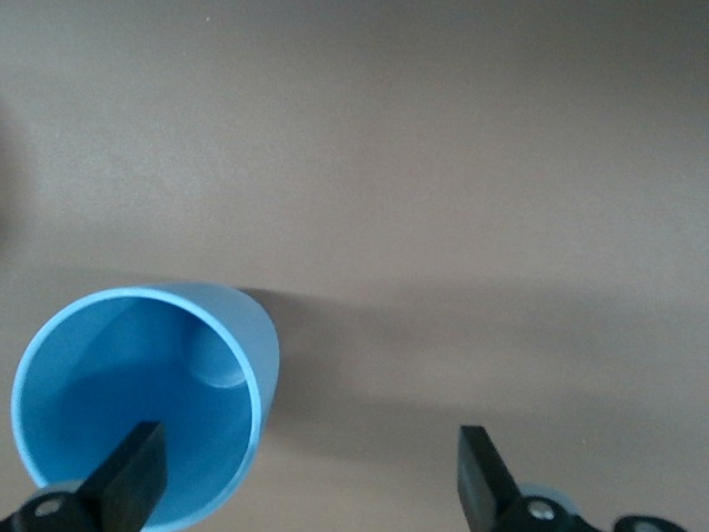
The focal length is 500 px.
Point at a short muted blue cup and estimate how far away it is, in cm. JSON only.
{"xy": [181, 355], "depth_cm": 25.8}
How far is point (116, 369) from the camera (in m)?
0.207
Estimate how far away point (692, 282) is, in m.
0.255
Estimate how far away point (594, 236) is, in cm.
25.4
